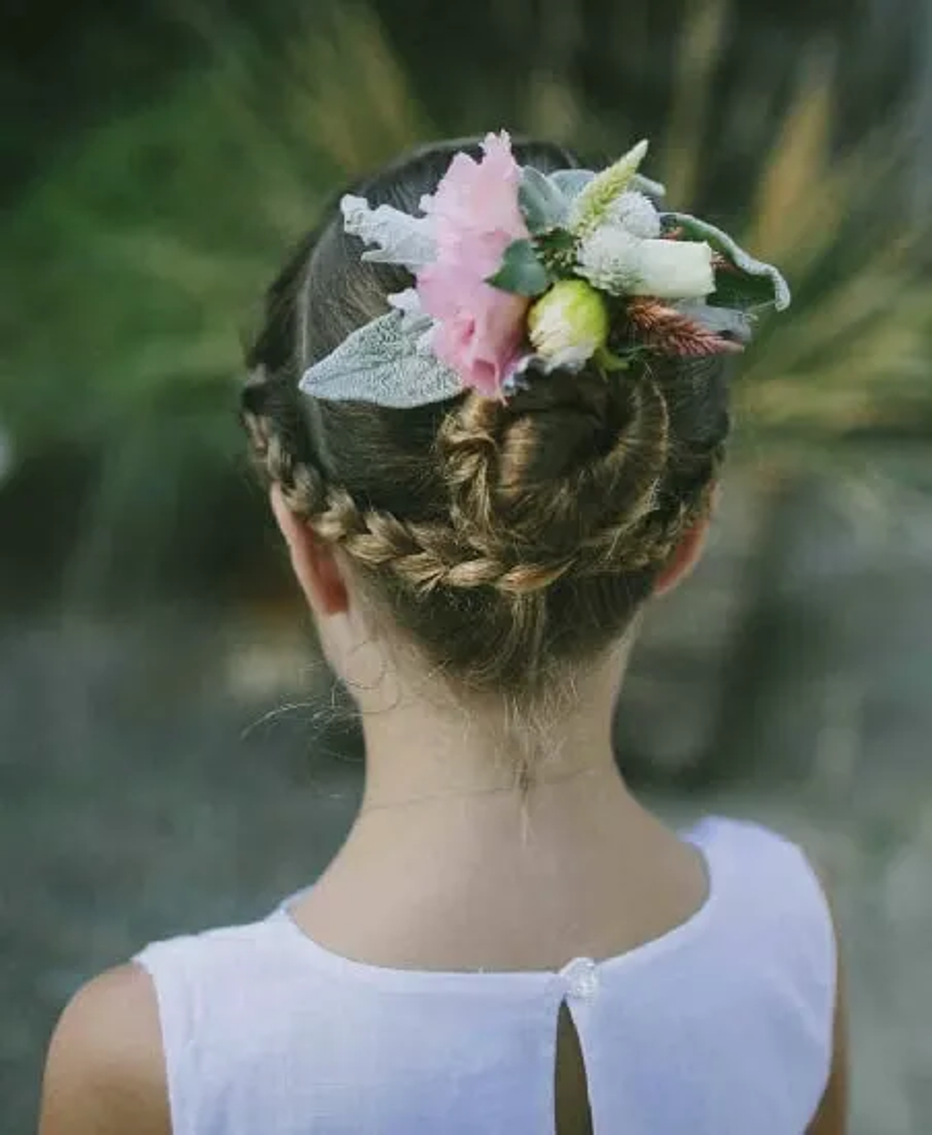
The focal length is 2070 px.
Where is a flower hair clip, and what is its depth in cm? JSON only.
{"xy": [537, 281], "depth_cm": 66.8}
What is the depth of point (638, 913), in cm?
76.8
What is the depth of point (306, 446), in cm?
76.7
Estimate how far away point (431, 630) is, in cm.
75.0
